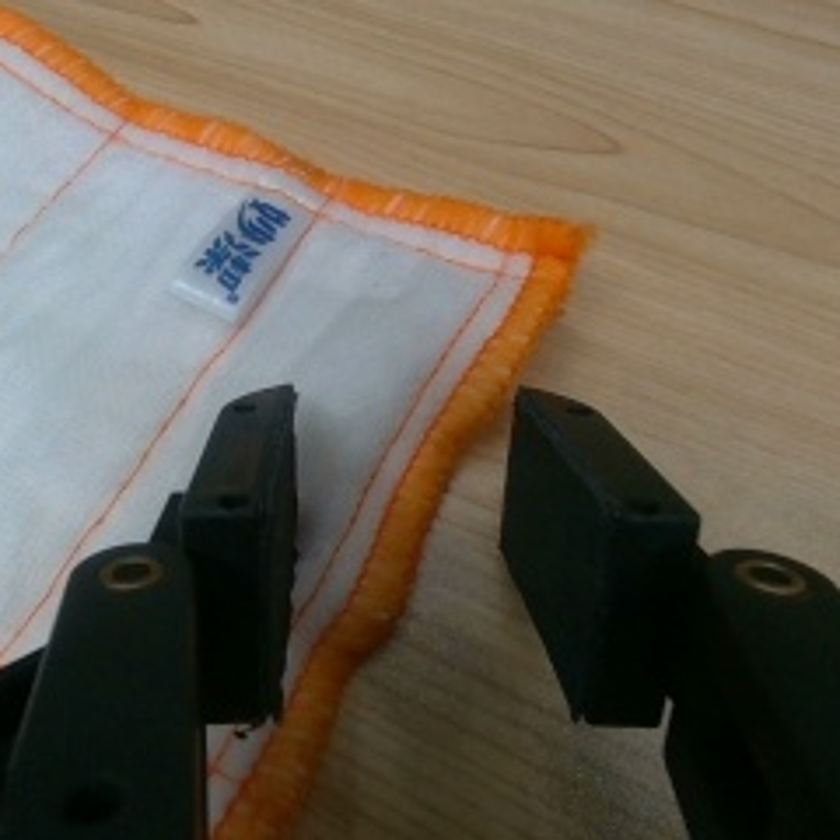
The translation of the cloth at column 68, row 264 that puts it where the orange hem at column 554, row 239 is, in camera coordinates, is 8.6 cm to the right, 0.3 cm up and 0.6 cm back.
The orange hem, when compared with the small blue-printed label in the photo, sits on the right.
